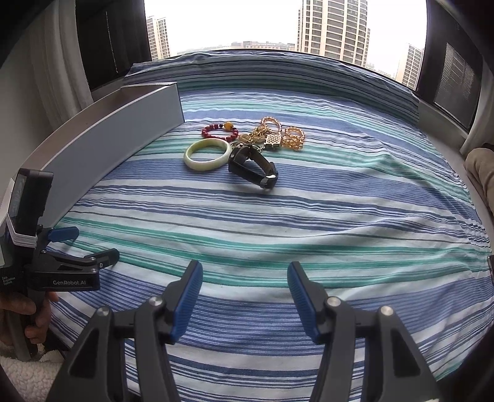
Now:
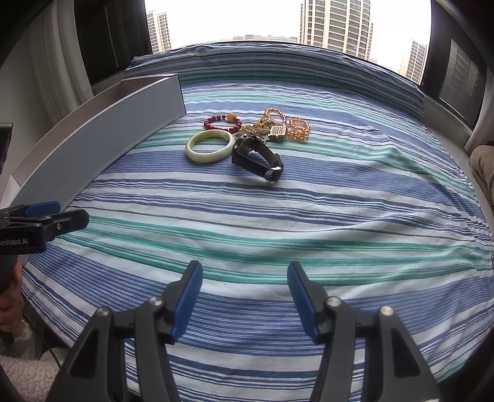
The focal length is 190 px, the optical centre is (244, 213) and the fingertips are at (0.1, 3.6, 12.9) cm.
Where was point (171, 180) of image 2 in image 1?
[170, 187]
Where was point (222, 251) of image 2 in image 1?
[218, 256]
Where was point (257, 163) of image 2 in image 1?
[252, 171]
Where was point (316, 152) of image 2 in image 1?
[310, 160]
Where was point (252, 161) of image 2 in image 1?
[248, 170]
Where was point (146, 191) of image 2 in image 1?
[145, 198]
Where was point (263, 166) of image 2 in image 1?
[259, 175]
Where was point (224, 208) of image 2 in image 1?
[221, 215]
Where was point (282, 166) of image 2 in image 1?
[277, 174]
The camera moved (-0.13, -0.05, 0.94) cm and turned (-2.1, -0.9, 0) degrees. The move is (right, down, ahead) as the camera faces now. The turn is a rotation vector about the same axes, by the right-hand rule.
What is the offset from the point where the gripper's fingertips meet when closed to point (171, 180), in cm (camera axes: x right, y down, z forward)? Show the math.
Match in image 1: (170, 187)
Lens distortion: small
Corrected for the turn = (170, 187) rotated by (2.1, 0.9, 0) degrees = (173, 180)
Parallax in x = 173 - 171 = 2 px, too small to triangulate
Depth by eye ≈ 24.7 cm
Right of the camera ≈ -10.1 cm
Down from the camera ≈ -4.6 cm
From the fingertips = (right, down, depth) - fingertips = (-10.1, -4.6, 24.7) - (0.1, 3.6, 12.9) = (-10.2, -8.2, 11.8) cm
Between the fingers? no
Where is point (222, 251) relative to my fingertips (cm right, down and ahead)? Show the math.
Match in image 1: (218, 256)
Lens distortion: small
Corrected for the turn = (218, 256) rotated by (2.1, 0.9, 0) degrees = (221, 249)
Parallax in y = 249 - 251 = -2 px, too small to triangulate
Depth by eye ≈ 18.4 cm
Right of the camera = (x - centre x) × depth / focal length = (222 - 244) × 18.4 / 190 = -2.1 cm
Down from the camera = (y - centre y) × depth / focal length = (251 - 213) × 18.4 / 190 = 3.7 cm
From the fingertips = (right, down, depth) - fingertips = (-2.1, 3.7, 18.4) - (0.1, 3.6, 12.9) = (-2.2, 0.1, 5.5) cm
Between the fingers? no
